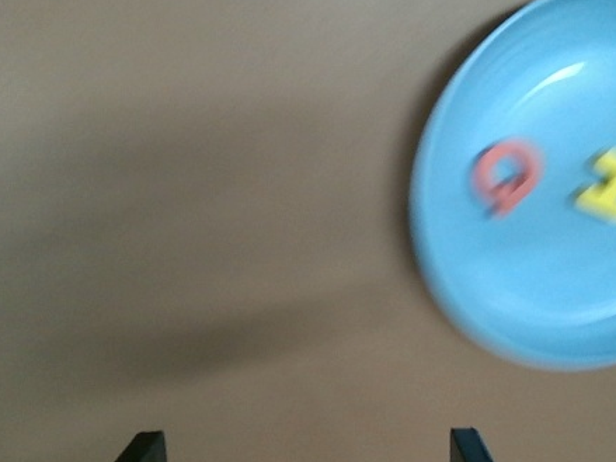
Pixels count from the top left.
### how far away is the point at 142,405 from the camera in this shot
Its depth is about 0.310 m.

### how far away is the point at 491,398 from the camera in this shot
Its depth is about 0.319 m.

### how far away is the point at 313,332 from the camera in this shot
Its depth is about 0.302 m.

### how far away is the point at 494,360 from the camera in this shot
Its depth is about 0.312 m.

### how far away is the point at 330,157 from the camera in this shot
Its depth is about 0.275 m.

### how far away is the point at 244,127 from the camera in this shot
Its depth is about 0.270 m.

